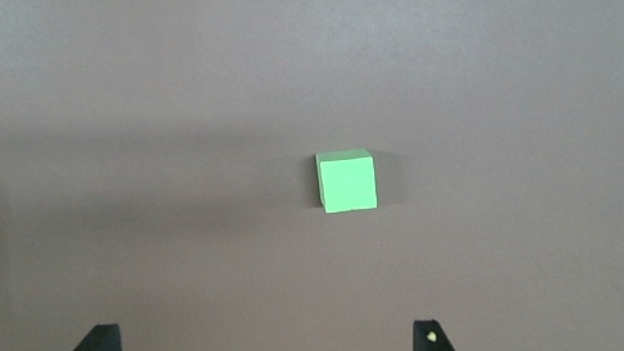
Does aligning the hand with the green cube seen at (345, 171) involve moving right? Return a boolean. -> True
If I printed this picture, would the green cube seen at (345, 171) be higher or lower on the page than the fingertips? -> Higher
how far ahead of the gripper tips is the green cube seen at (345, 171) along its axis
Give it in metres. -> 0.394 metres
